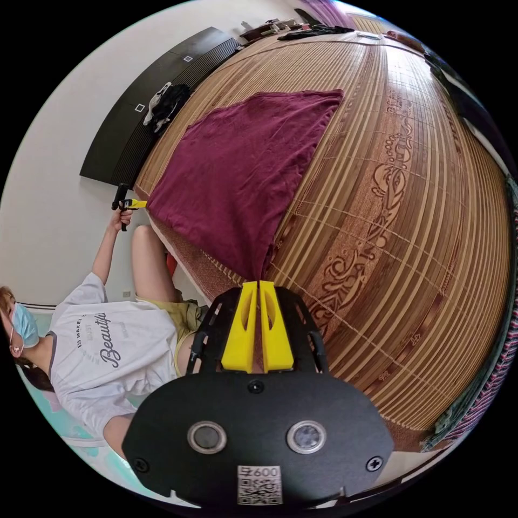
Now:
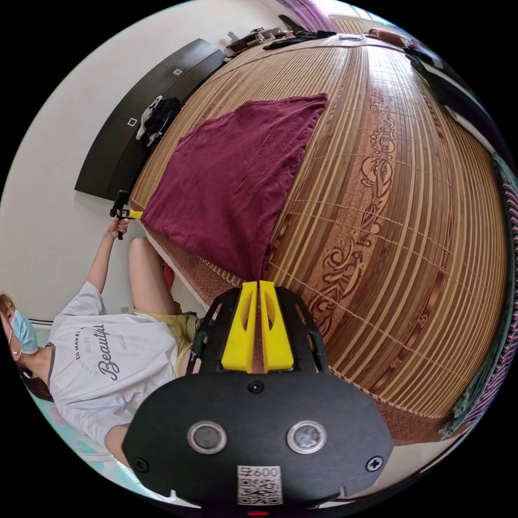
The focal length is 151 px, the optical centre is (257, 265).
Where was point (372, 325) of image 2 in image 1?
[365, 338]
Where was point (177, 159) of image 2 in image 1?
[183, 148]
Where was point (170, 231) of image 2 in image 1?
[174, 221]
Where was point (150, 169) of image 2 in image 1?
[156, 156]
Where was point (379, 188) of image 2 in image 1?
[390, 199]
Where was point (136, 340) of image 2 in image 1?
[137, 328]
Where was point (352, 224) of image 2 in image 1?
[358, 235]
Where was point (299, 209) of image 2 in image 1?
[305, 211]
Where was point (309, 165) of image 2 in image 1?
[319, 166]
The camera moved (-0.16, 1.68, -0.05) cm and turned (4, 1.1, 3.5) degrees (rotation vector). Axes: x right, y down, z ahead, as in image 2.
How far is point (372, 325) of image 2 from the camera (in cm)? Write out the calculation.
In image 1: (365, 338)
Lens distortion: too large to triangulate
Depth by eye ≈ 12.4 cm
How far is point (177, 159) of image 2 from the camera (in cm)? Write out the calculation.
In image 1: (183, 148)
Lens distortion: too large to triangulate
Depth by eye ≈ 46.8 cm
